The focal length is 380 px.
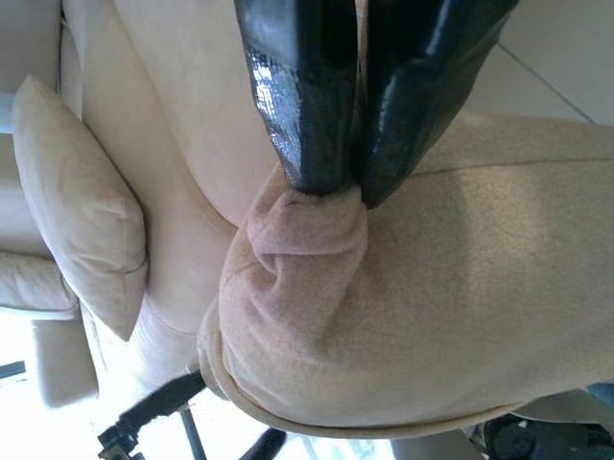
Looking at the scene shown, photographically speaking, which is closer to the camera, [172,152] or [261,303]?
[261,303]

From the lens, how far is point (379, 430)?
0.152 metres

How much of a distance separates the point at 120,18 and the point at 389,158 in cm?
83.9

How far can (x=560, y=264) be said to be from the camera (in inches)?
4.35

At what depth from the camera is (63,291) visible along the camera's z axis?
126.3cm

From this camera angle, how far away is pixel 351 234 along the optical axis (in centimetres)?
7.9

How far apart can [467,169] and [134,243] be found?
634 millimetres

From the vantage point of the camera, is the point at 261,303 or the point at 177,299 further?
the point at 177,299

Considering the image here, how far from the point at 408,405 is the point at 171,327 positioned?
0.716 meters

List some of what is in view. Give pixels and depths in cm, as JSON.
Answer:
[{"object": "pillow", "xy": [402, 316], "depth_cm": 10.1}]

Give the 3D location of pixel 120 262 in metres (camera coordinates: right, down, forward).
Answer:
(-0.319, 0.047, 0.645)

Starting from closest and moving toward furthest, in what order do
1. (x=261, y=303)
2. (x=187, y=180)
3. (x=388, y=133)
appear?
(x=388, y=133), (x=261, y=303), (x=187, y=180)

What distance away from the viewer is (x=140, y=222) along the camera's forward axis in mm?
632

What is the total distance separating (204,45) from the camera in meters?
0.411

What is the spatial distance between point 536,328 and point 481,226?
4.0cm

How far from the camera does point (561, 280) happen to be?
0.112 m

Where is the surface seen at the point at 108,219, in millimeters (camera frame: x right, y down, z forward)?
(-300, -21, 573)

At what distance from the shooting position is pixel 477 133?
11.2cm
